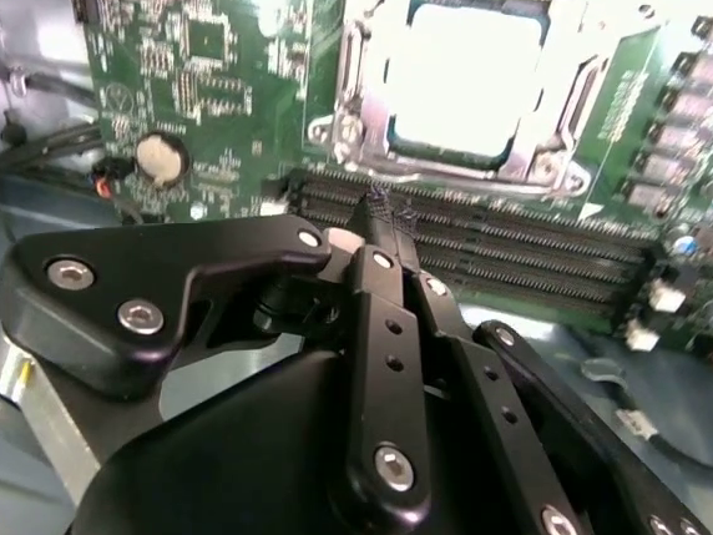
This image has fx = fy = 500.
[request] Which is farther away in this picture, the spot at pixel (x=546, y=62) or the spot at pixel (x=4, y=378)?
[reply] the spot at pixel (x=546, y=62)
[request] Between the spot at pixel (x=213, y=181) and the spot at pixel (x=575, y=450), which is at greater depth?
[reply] the spot at pixel (x=213, y=181)
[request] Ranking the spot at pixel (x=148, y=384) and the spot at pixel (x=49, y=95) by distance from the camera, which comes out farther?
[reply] the spot at pixel (x=49, y=95)
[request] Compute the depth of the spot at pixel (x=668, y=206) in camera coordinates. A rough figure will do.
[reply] about 18 centimetres
